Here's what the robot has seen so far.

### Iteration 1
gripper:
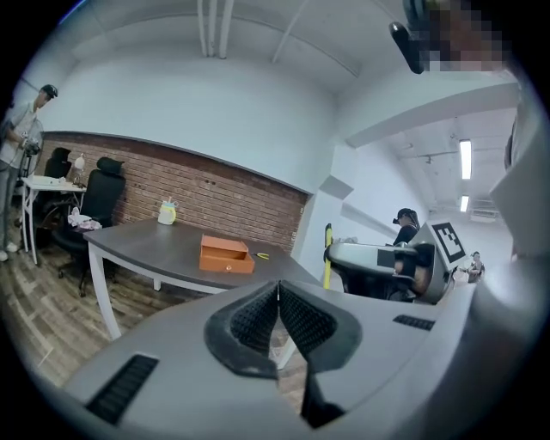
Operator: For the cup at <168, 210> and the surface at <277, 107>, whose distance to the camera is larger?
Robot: the surface at <277, 107>

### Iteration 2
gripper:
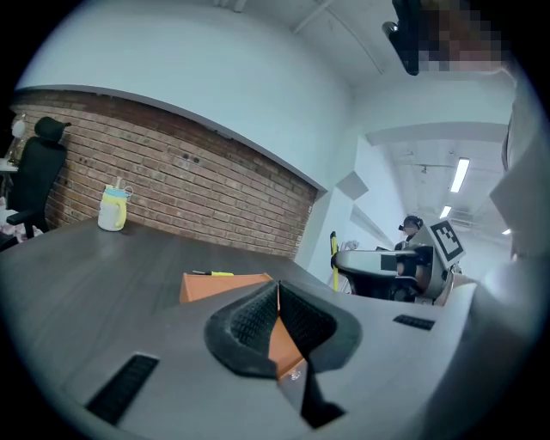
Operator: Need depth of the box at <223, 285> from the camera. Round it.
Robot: about 0.3 metres
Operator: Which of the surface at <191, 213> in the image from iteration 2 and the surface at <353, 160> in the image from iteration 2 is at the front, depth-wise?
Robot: the surface at <191, 213> in the image from iteration 2
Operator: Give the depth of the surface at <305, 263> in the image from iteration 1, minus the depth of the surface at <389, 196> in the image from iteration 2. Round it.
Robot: -0.8 metres

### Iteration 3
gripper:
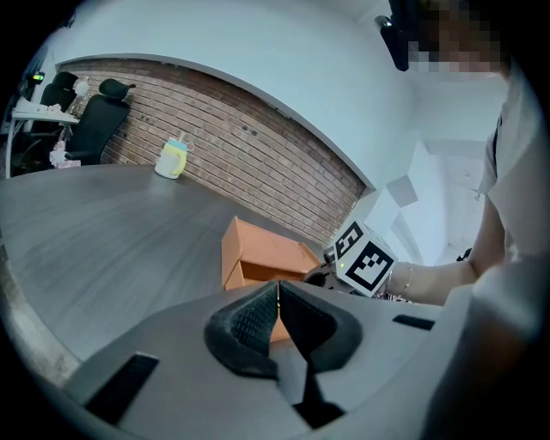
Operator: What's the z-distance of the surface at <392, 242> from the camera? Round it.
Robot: about 1.5 metres
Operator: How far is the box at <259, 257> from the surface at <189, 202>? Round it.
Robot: about 0.4 metres
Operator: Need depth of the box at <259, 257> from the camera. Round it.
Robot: about 0.2 metres
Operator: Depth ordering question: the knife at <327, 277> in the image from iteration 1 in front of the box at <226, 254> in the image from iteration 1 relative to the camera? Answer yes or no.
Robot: yes

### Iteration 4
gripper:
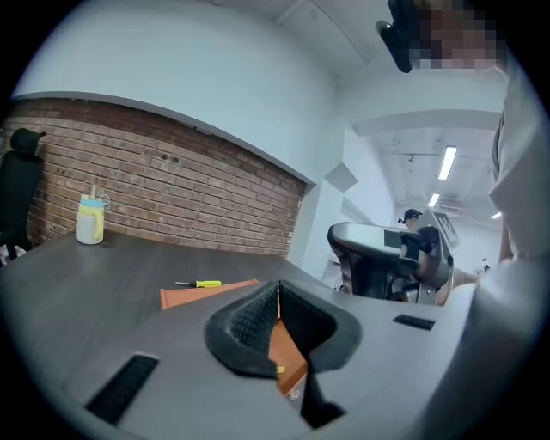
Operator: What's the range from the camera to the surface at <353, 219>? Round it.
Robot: about 2.0 metres
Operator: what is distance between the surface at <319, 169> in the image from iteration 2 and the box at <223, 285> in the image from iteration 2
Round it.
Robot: about 1.1 metres
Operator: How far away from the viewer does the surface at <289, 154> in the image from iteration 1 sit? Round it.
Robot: about 1.3 metres
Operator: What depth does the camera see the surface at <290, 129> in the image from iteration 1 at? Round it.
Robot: about 1.3 metres
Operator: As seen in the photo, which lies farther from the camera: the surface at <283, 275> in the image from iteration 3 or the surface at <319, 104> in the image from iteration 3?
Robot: the surface at <319, 104> in the image from iteration 3
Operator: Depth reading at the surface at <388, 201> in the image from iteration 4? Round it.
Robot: about 3.0 metres
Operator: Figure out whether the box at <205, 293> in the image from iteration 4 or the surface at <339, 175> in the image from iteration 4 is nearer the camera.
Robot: the box at <205, 293> in the image from iteration 4
